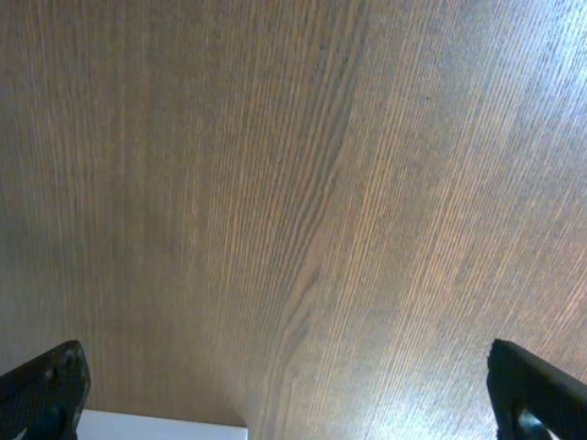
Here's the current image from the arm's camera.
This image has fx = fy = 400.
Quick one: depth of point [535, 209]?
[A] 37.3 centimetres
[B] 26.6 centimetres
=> B
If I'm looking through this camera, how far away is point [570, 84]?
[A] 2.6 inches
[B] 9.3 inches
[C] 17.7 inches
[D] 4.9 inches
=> B
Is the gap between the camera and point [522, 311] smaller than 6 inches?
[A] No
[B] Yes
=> A
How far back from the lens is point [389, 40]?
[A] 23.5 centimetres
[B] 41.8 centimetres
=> A
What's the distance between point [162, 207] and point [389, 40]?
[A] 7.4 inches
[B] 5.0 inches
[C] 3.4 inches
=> A
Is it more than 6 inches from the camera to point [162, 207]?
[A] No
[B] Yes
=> B
